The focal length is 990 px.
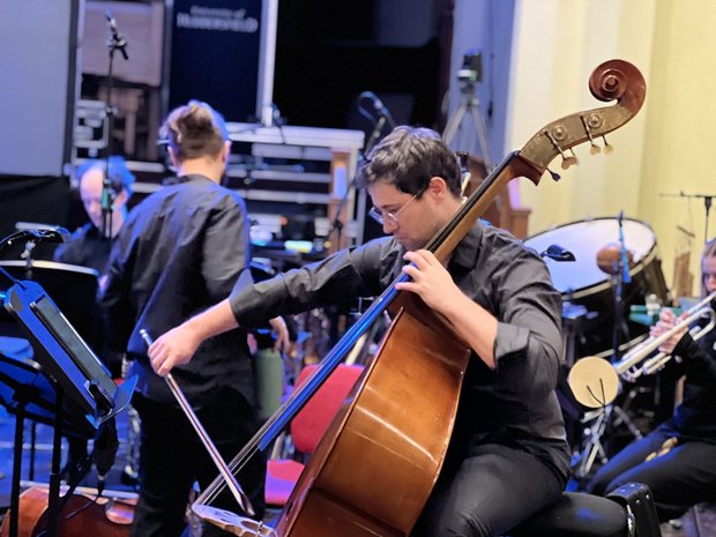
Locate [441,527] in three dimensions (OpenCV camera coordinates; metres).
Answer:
(0.18, 0.57, 2.17)

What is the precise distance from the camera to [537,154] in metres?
2.17

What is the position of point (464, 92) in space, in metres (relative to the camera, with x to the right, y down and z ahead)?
(0.71, -1.16, 6.57)

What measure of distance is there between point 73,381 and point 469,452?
0.93 metres

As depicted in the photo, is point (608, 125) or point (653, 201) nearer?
point (608, 125)

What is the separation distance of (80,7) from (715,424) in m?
5.62

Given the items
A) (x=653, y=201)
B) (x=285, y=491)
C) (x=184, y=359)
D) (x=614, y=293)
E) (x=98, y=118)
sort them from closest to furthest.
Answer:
(x=184, y=359) → (x=285, y=491) → (x=614, y=293) → (x=653, y=201) → (x=98, y=118)

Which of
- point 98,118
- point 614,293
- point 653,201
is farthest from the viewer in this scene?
point 98,118

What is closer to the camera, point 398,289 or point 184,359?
point 398,289

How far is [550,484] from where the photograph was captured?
7.67ft

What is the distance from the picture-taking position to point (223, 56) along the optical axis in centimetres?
960

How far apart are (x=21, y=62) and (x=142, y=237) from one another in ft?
15.7

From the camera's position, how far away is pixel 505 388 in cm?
225

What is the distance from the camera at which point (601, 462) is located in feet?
16.5

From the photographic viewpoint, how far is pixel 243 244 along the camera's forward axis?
9.62ft

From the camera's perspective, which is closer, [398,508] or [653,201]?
[398,508]

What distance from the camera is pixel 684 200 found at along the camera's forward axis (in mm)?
6148

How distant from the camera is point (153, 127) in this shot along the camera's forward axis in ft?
29.5

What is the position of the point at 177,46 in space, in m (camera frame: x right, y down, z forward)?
(-1.75, -2.14, 9.59)

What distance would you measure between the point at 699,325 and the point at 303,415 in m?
1.64

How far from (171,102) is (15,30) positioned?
2498 mm

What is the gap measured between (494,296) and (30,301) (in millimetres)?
1076

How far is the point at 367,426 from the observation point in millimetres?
2080
